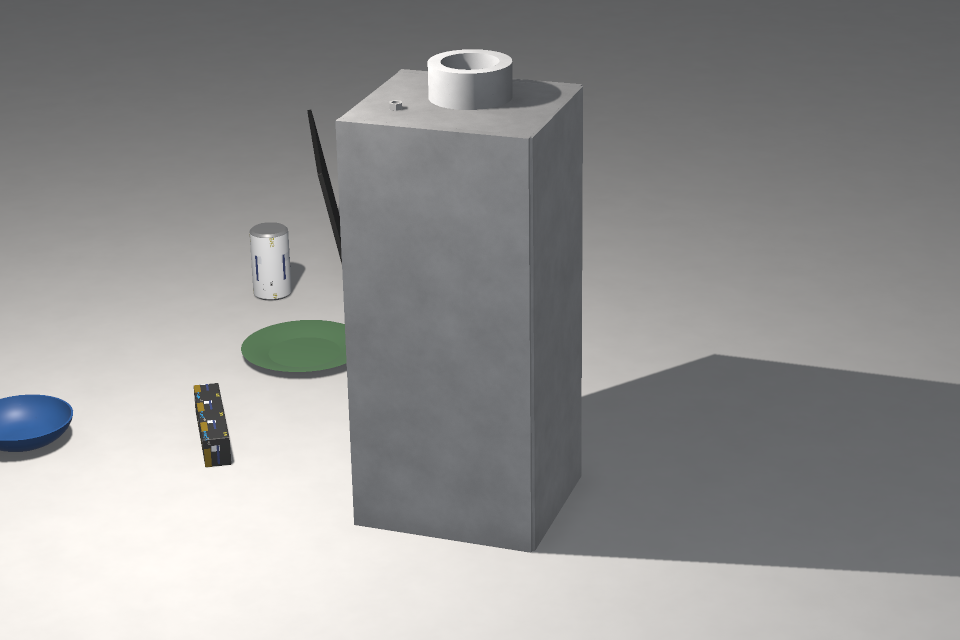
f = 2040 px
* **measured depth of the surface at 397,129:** 2.54 m
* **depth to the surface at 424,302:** 2.62 m
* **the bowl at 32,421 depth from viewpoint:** 3.08 m
